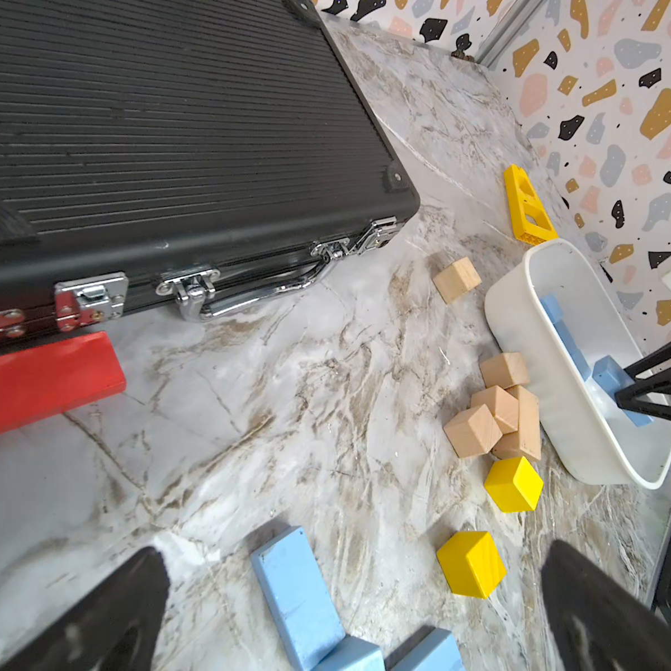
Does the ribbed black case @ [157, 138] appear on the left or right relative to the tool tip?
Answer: left
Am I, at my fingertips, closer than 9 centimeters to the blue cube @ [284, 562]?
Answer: No
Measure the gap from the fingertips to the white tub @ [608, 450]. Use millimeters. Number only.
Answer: 341
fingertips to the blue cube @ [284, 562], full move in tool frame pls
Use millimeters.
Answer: left 38, down 101 and forward 71
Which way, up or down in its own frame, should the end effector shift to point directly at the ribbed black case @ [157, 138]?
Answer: up
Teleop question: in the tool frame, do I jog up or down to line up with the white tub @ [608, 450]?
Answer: down
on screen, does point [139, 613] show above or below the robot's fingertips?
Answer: Below
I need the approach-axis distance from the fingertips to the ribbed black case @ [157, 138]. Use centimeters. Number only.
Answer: 15.8
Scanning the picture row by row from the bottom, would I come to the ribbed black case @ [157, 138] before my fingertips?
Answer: No
